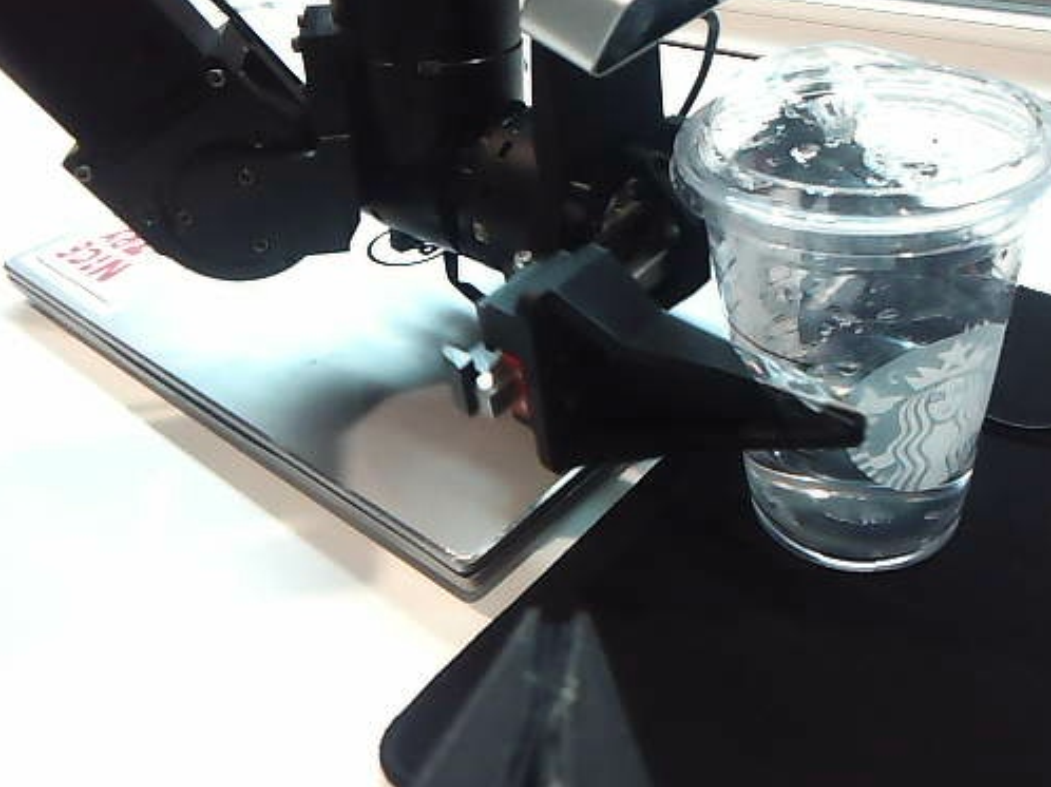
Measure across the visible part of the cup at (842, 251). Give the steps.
True span ≈ 13.2 cm
Opposite edges: (759, 515), (903, 58)
Span in the image = √((903 - 759)² + (515 - 58)²) = 479 px
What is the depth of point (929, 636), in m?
0.25
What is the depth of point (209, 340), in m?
0.37
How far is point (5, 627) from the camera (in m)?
0.28
